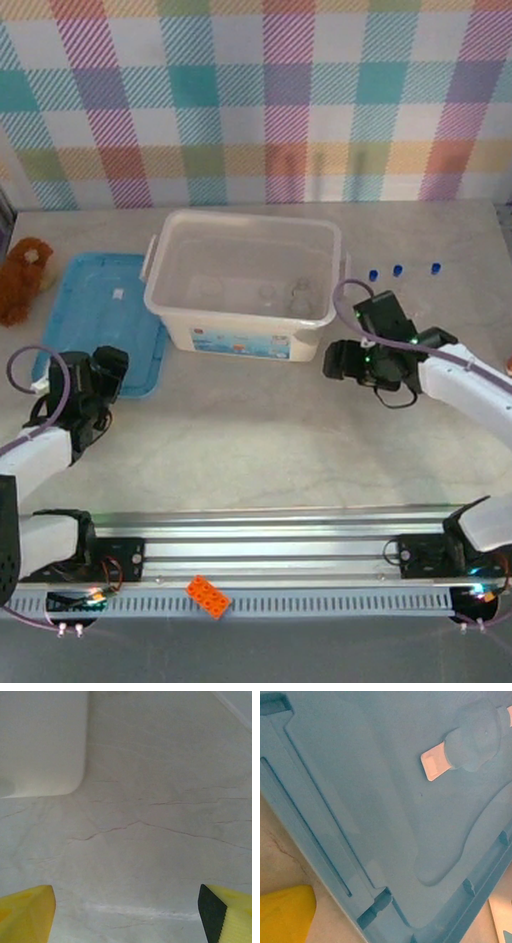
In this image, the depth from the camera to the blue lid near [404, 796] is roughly 127 mm.
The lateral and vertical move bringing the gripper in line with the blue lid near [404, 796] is 5 mm left and 29 mm up.
